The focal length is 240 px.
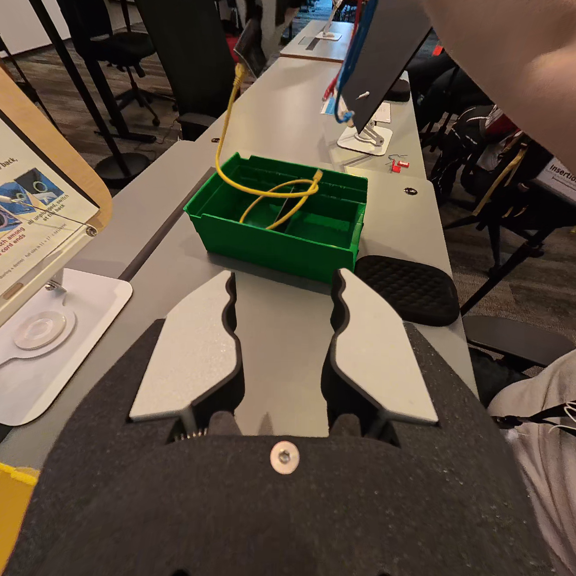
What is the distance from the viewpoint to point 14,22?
326.5 cm

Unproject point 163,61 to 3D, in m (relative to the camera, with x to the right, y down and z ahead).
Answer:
(-0.526, -0.953, 1.019)

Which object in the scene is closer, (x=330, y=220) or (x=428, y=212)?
(x=330, y=220)

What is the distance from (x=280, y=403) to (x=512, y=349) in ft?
1.692

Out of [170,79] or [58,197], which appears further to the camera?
[170,79]

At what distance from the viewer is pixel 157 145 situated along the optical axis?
2.129 metres

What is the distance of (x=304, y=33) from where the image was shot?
181.9cm

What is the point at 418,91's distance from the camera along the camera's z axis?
62.43 inches

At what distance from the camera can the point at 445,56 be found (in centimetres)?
145.1

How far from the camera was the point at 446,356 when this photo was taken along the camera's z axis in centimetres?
37.4

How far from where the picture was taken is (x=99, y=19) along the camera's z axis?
6.577 feet

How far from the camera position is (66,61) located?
131.1cm

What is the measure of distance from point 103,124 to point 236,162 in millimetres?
1704

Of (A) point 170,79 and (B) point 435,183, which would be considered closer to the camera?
(A) point 170,79

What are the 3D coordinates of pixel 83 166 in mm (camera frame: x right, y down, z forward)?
(-261, -154, 308)

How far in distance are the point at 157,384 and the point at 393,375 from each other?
67 mm

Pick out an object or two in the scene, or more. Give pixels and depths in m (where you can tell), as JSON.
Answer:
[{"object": "switch", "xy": [249, 46], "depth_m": 0.319}, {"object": "white stand", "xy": [56, 336], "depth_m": 0.351}, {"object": "bin", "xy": [274, 243], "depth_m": 0.392}, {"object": "yellow cord", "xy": [224, 124]}, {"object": "grey table", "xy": [280, 358], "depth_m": 0.359}]

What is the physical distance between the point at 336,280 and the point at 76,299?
0.462 m
